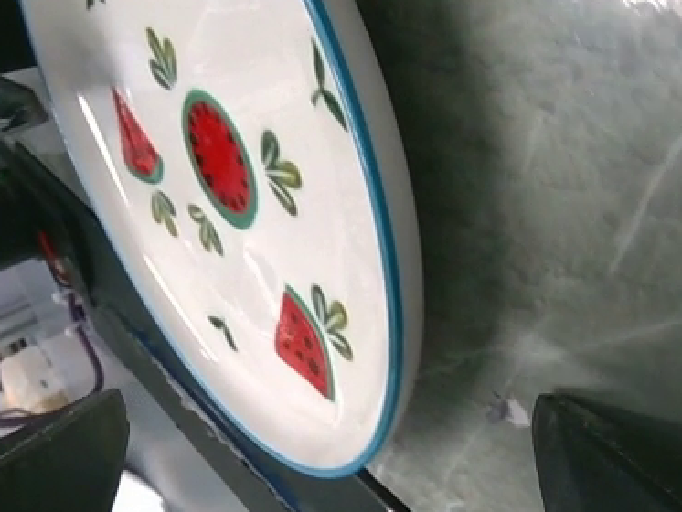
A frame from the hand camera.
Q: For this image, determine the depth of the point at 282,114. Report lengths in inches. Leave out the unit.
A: 6.9
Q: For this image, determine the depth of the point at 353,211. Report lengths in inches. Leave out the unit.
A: 6.4
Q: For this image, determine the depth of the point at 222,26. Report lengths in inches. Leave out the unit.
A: 7.2
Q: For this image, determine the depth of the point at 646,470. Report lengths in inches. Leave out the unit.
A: 3.8
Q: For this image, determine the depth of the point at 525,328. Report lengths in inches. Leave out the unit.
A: 5.7
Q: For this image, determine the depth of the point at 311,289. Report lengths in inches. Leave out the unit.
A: 7.8
